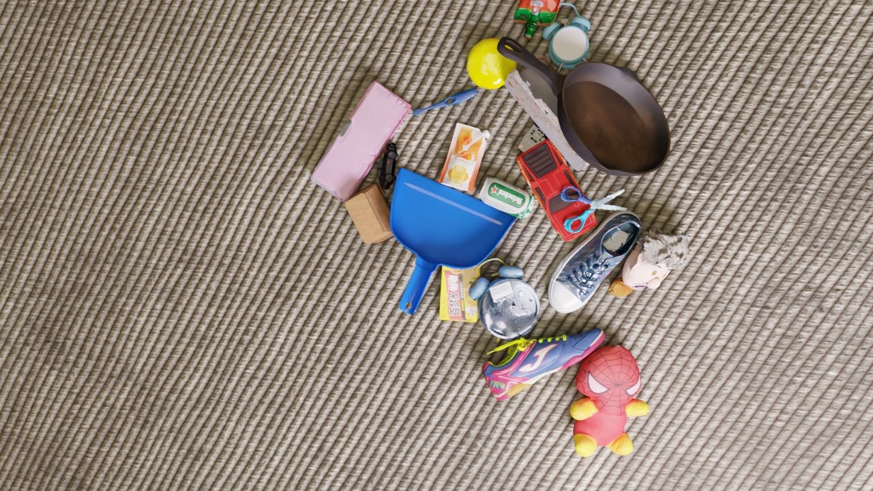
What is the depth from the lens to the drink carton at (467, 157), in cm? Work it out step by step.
Edges: (473, 126), (455, 188)
Physical span across the line of sight ≈ 12.3 cm
Span in the image = √((473 - 455)² + (188 - 126)²) = 65 px
Focal length ≈ 630 px
Distance from the camera = focal length × physical span / span in the image = 630 × 12.3 / 65 = 119.2 cm
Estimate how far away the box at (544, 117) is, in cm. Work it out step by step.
Edges: (511, 71), (588, 166)
Physical span across the line of sight ≈ 22.3 cm
Span in the image = √((588 - 511)² + (166 - 71)²) = 122 px
Distance from the camera = focal length × physical span / span in the image = 630 × 22.3 / 122 = 115.2 cm
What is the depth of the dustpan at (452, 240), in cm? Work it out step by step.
Edges: (408, 169), (408, 314)
Physical span across the line of sight ≈ 27.2 cm
Span in the image = 314 - 169 = 145 px
Distance from the camera = focal length × physical span / span in the image = 630 × 27.2 / 145 = 118.2 cm
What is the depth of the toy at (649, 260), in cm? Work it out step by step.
Edges: (616, 296), (682, 233)
Physical span across the line of sight ≈ 16.8 cm
Span in the image = √((682 - 616)² + (296 - 233)²) = 91 px
Distance from the camera = focal length × physical span / span in the image = 630 × 16.8 / 91 = 116.3 cm
